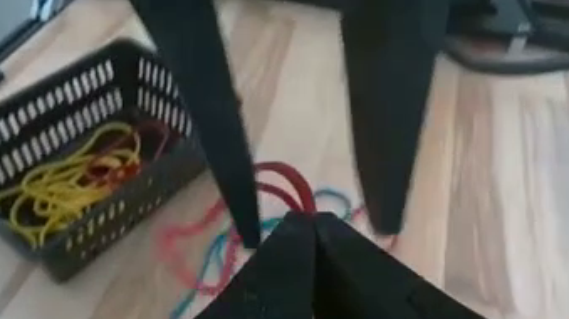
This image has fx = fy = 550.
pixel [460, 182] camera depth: 0.37 metres.
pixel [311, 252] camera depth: 0.09 metres.
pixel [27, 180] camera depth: 0.33 metres.
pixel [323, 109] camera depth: 0.42 metres.
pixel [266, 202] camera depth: 0.35 metres.
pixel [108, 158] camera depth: 0.35 metres.
